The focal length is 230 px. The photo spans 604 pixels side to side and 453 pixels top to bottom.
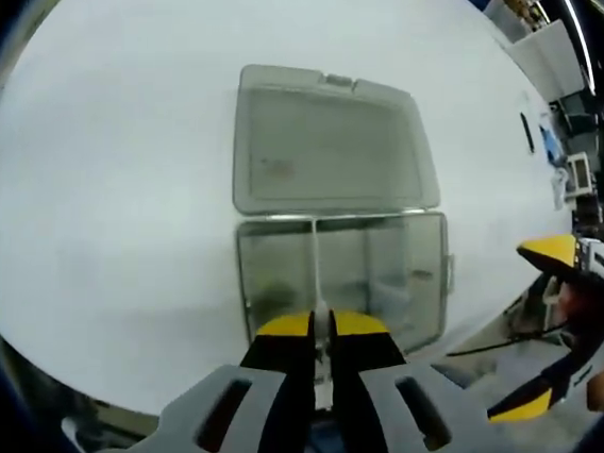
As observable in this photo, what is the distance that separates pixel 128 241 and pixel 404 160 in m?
0.250

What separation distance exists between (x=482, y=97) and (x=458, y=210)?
26.7cm

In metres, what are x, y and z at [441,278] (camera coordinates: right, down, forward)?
(0.119, 0.046, 0.165)

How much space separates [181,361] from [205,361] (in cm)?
2.3

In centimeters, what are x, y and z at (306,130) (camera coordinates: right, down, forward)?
(0.3, -7.4, 16.4)

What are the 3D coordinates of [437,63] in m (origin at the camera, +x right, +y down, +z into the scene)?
(0.208, -0.254, 0.236)

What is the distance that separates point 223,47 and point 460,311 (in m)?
0.414

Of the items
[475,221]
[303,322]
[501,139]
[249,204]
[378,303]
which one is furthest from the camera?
[501,139]

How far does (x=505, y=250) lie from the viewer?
26.4cm

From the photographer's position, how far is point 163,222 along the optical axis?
0.495 ft

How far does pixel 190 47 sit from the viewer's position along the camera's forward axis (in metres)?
0.152

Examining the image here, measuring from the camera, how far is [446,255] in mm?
163

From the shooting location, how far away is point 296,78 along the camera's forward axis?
6.05 inches

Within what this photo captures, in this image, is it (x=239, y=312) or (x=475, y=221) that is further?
(x=475, y=221)

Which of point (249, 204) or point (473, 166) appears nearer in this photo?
point (249, 204)

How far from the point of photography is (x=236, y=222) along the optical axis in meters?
0.166

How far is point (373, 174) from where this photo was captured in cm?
18.0

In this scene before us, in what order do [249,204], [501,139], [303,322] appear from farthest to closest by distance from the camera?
[501,139], [249,204], [303,322]

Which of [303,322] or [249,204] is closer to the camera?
[303,322]

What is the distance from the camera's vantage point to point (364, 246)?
7.56 inches

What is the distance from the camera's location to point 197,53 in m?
0.154

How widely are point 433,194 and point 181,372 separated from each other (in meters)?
0.274

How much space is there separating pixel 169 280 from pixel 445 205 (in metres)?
0.282
